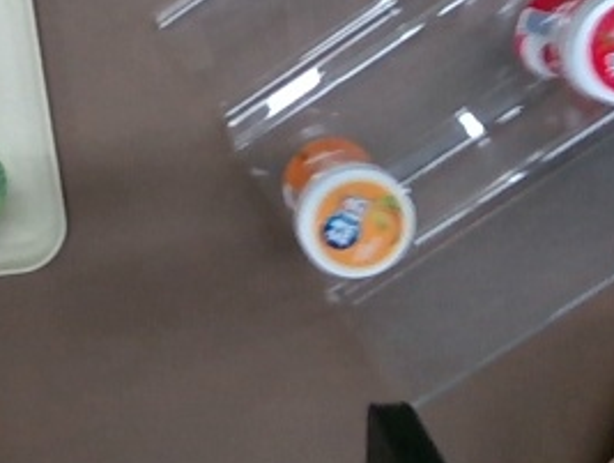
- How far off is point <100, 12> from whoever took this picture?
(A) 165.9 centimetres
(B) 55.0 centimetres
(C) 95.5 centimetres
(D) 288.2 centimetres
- (B) 55.0 centimetres
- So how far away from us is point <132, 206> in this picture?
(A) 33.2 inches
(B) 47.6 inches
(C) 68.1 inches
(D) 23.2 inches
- (D) 23.2 inches
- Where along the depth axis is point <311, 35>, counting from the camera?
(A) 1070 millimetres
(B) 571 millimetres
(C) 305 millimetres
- (B) 571 millimetres
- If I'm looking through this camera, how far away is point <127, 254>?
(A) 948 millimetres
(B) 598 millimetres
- (B) 598 millimetres
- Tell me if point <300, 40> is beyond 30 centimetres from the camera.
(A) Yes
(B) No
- (A) Yes
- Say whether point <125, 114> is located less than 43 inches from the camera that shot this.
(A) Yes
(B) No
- (A) Yes
